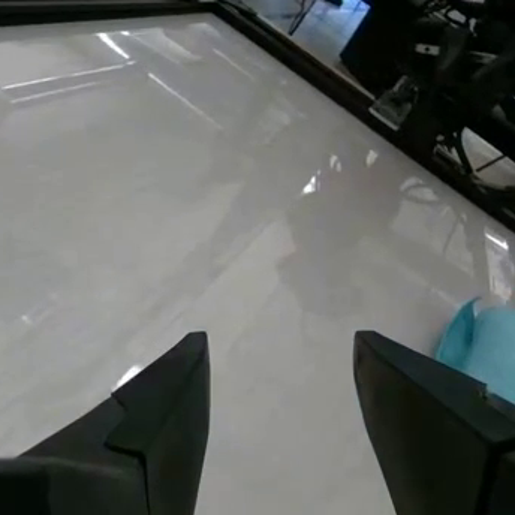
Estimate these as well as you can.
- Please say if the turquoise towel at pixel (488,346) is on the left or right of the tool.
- Right
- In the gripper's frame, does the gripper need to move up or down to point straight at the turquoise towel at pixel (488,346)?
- Down
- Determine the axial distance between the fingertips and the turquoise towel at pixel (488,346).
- 22 centimetres
